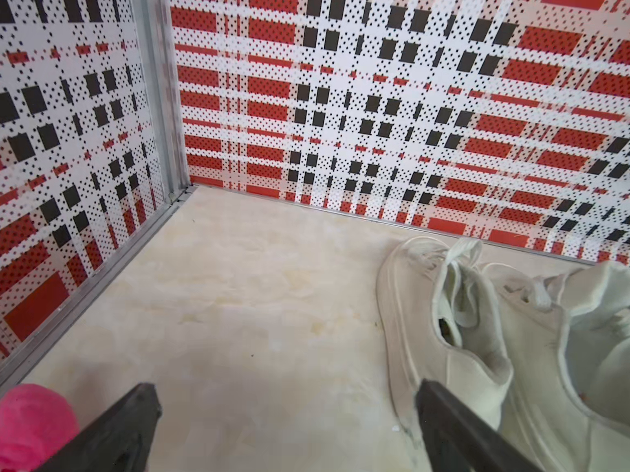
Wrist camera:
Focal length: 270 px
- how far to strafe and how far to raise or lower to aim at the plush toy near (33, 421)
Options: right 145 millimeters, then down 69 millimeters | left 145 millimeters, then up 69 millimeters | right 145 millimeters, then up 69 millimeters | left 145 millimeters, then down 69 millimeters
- left 145 millimeters, then down 69 millimeters
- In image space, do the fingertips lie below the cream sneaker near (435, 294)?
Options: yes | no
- yes
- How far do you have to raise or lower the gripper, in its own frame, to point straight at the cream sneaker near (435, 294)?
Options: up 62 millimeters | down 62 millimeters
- down 62 millimeters
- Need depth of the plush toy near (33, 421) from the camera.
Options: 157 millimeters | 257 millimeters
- 157 millimeters
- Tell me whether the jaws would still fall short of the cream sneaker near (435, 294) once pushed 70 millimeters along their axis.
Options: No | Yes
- Yes
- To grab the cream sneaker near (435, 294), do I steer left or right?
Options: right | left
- right
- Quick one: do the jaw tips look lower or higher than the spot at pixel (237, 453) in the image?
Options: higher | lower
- higher
